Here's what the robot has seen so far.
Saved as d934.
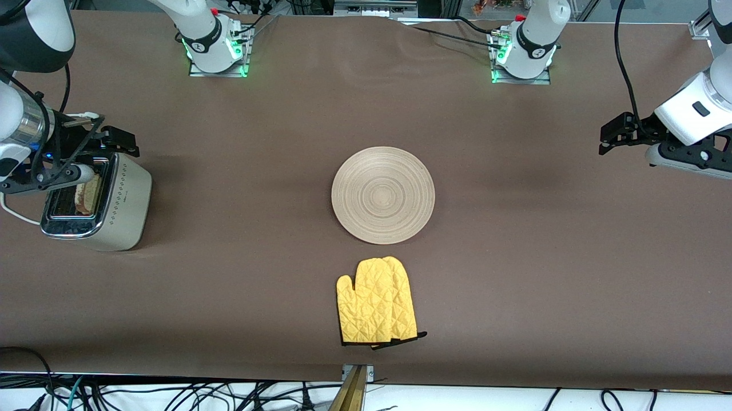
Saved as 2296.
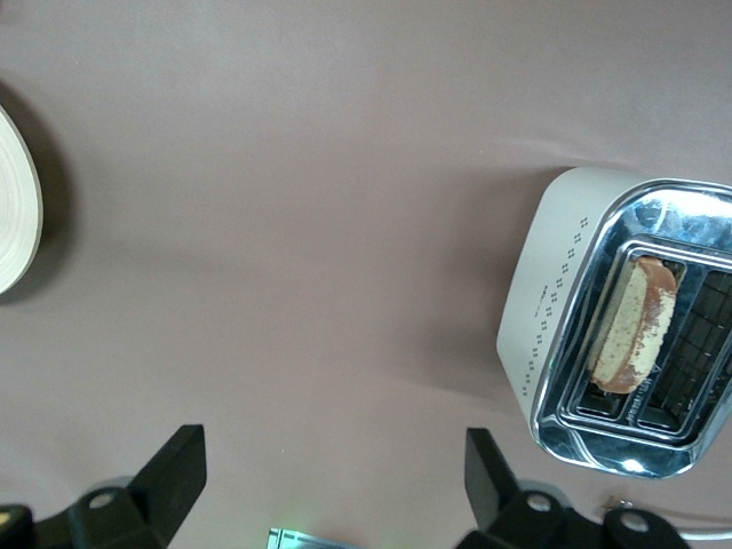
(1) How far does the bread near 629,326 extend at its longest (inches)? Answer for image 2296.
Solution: 4.1 inches or so.
